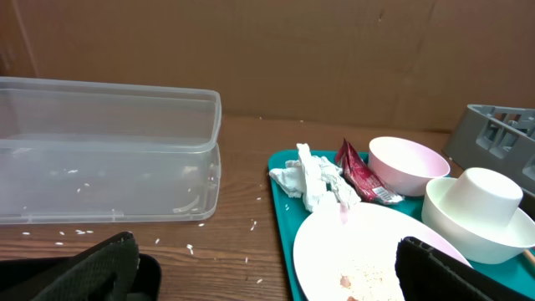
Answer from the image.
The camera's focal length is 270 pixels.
Which way is the white plate seen at (378,227), left or right of the gripper jaws? Tell me briefly.
Easy: right.

For alignment with the teal tray seen at (513,272), would you move the gripper left or right? Tell me briefly.
Right, judging by the image.

In the tool frame, what's the up-or-down component of the offset to the teal tray seen at (513,272) from the tool axis? Tell me briefly.
18.8 cm down in the wrist view.

